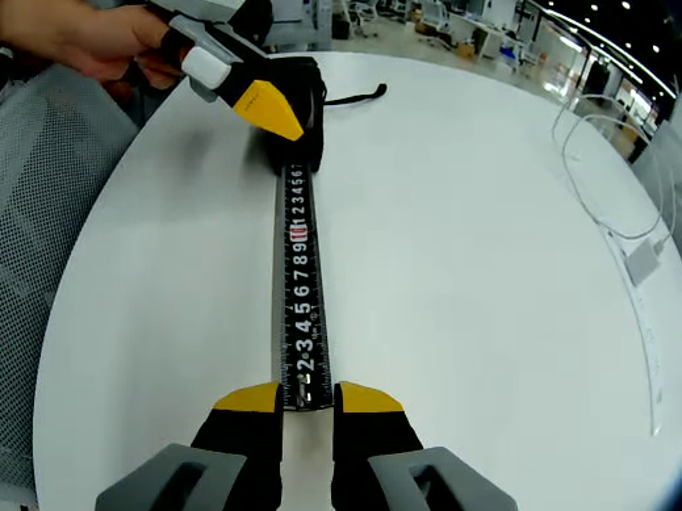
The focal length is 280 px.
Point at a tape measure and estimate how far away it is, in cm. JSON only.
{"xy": [304, 350], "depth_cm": 12.4}
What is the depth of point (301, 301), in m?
0.138
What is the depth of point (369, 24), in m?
3.470
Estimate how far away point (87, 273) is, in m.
0.172
